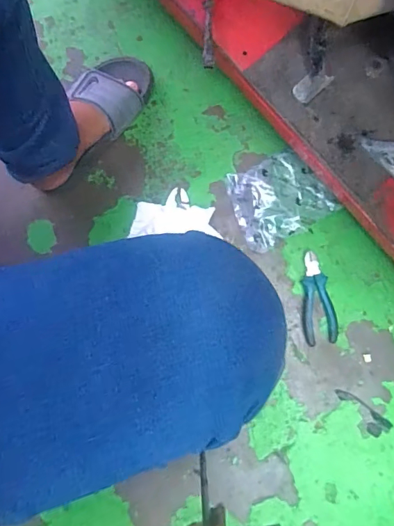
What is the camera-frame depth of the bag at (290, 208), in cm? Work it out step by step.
Opposite edges: (246, 246), (333, 194)
Real size across the view: about 17.5 cm
Size in the image = sqrt((333 - 246)^2 + (246 - 194)^2) = 101 px
Focal length: about 430 px
Depth = focal length * real size / size in the image = 430 * 17.5 / 101 = 74.5 cm
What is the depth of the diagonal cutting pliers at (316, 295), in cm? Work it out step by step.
Opposite edges: (314, 253), (329, 342)
Real size across the view: about 15.3 cm
Size in the image = sqrt((329 - 314)^2 + (342 - 253)^2) = 90 px
Depth = focal length * real size / size in the image = 430 * 15.3 / 90 = 73.1 cm
